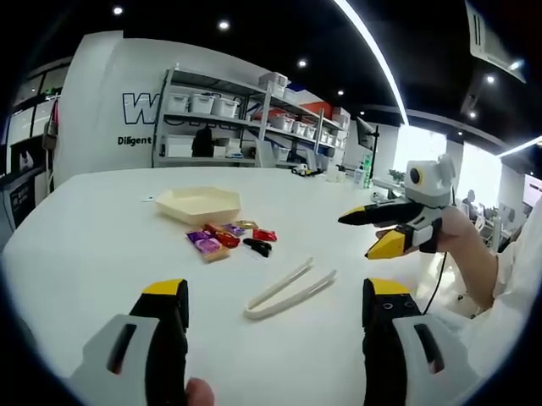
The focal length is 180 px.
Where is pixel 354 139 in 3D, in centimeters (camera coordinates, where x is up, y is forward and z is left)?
(190.7, 476.2, -239.8)

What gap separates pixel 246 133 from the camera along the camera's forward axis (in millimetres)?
2936

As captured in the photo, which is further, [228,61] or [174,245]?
[228,61]

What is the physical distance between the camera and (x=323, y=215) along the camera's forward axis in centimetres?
50.7

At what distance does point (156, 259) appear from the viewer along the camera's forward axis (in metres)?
0.206

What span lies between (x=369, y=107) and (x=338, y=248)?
565.6cm

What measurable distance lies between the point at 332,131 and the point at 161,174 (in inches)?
181.26

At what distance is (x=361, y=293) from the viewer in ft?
0.672

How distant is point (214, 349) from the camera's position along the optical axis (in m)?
0.110

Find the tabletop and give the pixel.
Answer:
(85, 245)

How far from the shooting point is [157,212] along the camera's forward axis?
0.344 meters

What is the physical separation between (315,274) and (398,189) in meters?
3.166

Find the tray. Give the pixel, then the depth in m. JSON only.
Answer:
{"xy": [199, 203], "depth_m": 0.430}

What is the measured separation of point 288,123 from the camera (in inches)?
115.20

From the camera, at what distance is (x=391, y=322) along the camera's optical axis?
52 millimetres

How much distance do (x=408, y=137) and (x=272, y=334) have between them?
607.0 cm

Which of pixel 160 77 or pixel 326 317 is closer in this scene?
pixel 326 317

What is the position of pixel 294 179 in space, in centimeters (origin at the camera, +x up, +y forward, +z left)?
(13.7, 106.8, -11.8)

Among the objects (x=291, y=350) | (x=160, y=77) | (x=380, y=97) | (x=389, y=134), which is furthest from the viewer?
(x=389, y=134)
